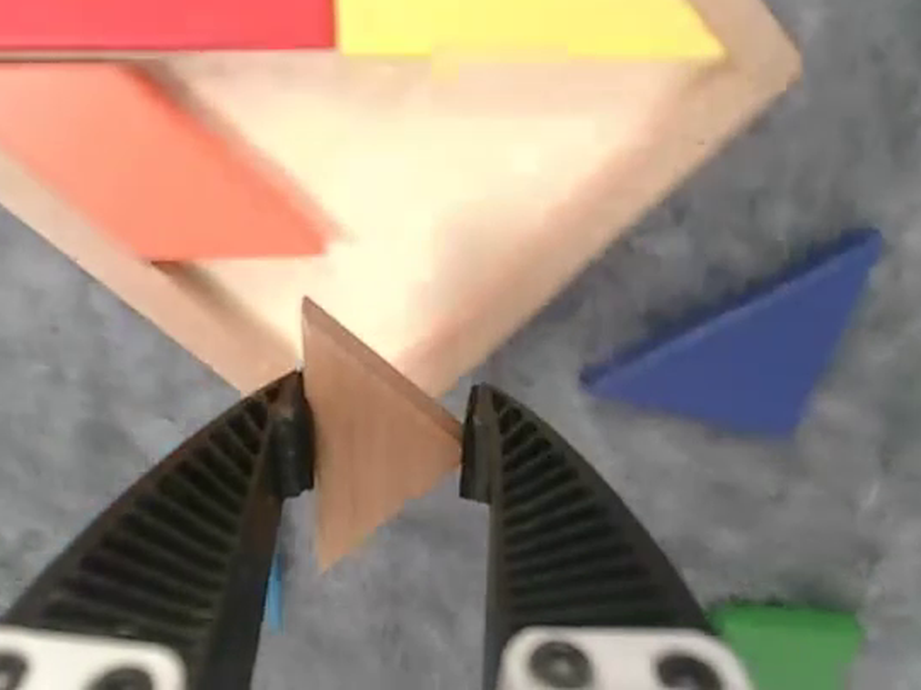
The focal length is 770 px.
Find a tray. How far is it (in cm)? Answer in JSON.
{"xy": [754, 69], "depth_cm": 14.7}
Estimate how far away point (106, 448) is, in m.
0.180
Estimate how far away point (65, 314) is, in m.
0.167
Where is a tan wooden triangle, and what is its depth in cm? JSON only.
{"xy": [367, 460], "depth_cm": 12.5}
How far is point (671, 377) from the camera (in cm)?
17.0
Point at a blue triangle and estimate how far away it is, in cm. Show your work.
Position in the image: (754, 358)
Opposite edges: (723, 295), (792, 430)
Size in pixels = √((792 − 723)² + (430 − 295)²) = 152 px
True size ≈ 3.5 cm
Distance = focal length × true size ÷ size in pixels = 770 × 3.5 ÷ 152 = 17.7 cm
